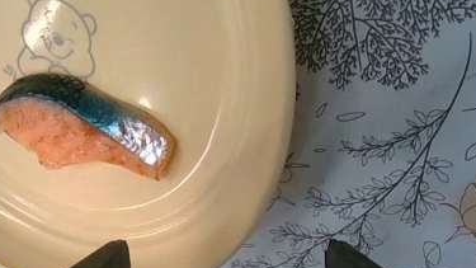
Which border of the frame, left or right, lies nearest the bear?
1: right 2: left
2
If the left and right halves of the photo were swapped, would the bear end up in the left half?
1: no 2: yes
1
